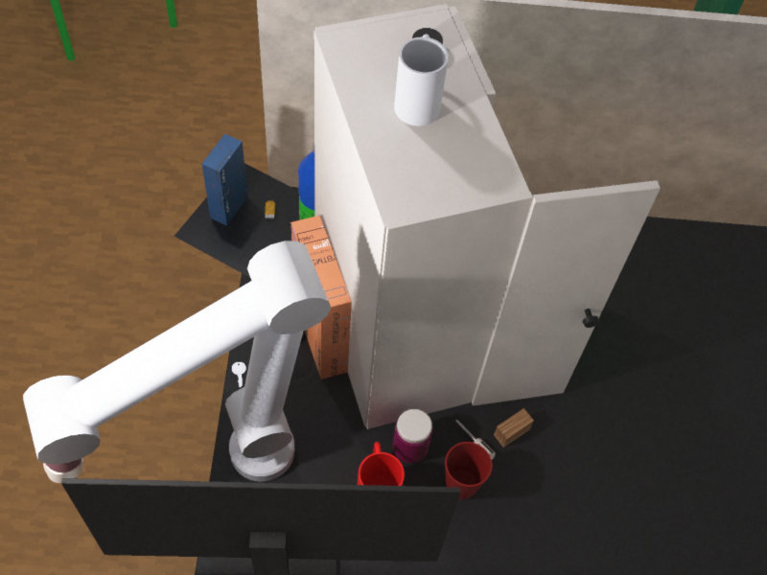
- What's the range from the camera to pixel x=699, y=556 in meters? Leave out the unit.
= 1.94
- What's the z-distance of the screwdriver @ x=477, y=440 from the camera in meters? Leave out the unit.
= 2.01
- From pixel x=699, y=556, how far is pixel x=728, y=83 in meters? Leave out the unit.
= 1.01
- Does the mug @ x=420, y=87 or the jar @ x=412, y=436 sit farther from the camera?
= jar
- How far back is pixel x=728, y=83 relative to pixel x=353, y=271, as seen by the camera in meters? Leave out the unit.
= 0.52
- Is pixel x=431, y=143 more in the foreground than the block @ x=513, y=427?
= yep
- What depth would a depth sensor at the camera report for pixel x=539, y=386 in meters? Leave out the unit.
= 2.04
